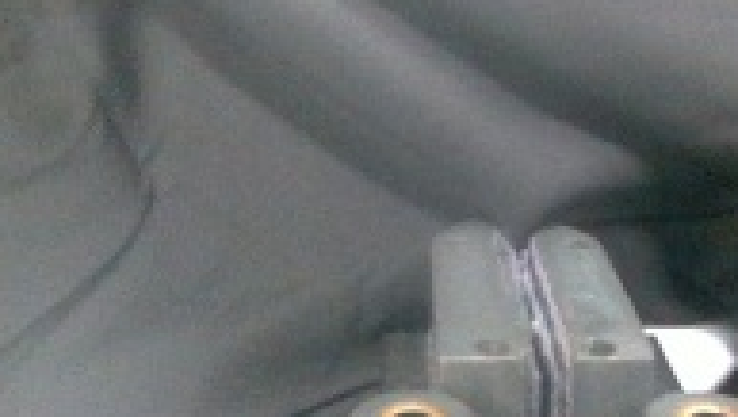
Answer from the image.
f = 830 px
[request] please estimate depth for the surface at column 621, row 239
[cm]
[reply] It's about 12.3 cm away.
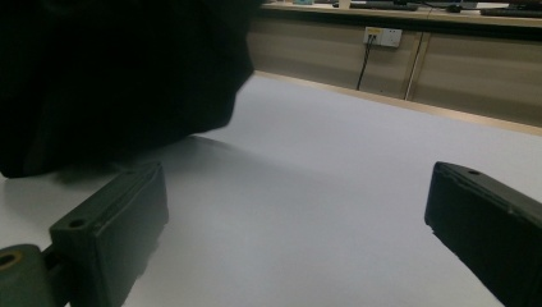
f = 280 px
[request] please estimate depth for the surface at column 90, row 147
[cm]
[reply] It's about 25.1 cm away.
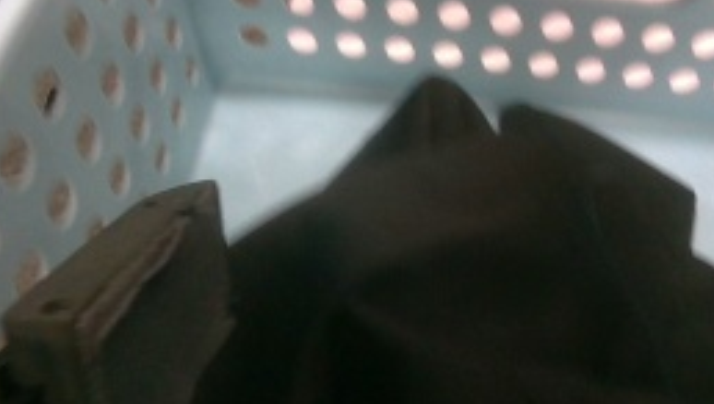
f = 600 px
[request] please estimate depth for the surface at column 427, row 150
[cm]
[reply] It's about 17.0 cm away.
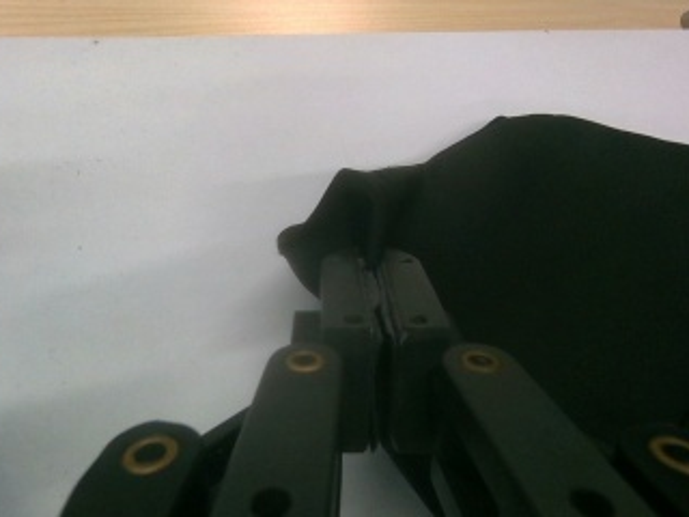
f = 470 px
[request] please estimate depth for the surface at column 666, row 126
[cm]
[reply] It's about 21.3 cm away.
